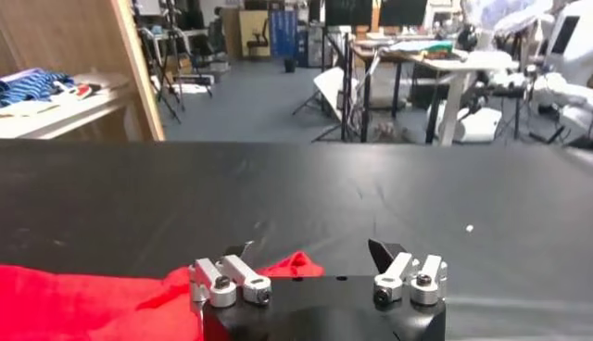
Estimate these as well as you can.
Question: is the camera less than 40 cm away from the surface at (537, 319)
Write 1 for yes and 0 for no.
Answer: 1

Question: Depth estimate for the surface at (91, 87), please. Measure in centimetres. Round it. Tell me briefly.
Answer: The camera is separated from the surface at (91, 87) by 100 cm.

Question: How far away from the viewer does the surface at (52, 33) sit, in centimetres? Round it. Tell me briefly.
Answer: The estimated depth of the surface at (52, 33) from the camera is 126 cm.

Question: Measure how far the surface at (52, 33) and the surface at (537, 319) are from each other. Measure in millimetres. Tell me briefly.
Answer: Taking depth into account, the surface at (52, 33) and the surface at (537, 319) are 1732 mm apart.

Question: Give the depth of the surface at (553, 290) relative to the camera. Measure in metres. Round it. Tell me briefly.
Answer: The surface at (553, 290) sits 0.26 m from the camera.

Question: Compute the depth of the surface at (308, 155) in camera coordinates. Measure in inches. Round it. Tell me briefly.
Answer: The camera sees the surface at (308, 155) at a depth of 20 in.

